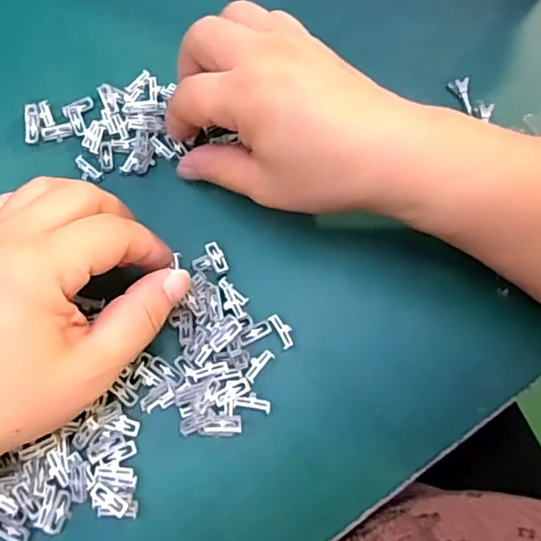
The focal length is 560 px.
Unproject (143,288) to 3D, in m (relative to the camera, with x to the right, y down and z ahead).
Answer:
(-0.054, 0.006, 0.223)

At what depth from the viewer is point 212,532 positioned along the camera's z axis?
0.25 m

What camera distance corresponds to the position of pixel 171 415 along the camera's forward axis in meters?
0.26

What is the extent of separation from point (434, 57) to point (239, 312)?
18.8 centimetres

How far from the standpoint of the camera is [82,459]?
24.3 centimetres

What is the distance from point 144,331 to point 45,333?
3.9 centimetres

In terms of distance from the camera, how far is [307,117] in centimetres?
21.7

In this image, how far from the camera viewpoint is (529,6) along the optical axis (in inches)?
13.31

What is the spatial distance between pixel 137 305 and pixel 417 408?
0.14 m

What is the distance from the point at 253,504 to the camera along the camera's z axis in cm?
25.2

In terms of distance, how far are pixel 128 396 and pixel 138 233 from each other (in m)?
0.08

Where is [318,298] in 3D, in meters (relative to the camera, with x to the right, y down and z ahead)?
(0.020, 0.011, 0.277)

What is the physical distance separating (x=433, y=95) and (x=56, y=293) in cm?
23.1

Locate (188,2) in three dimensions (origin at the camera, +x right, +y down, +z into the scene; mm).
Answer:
(-51, -158, 308)

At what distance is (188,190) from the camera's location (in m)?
0.28

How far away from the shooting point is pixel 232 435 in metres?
0.25

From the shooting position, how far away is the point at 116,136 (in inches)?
11.18

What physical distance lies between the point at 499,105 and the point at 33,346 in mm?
272
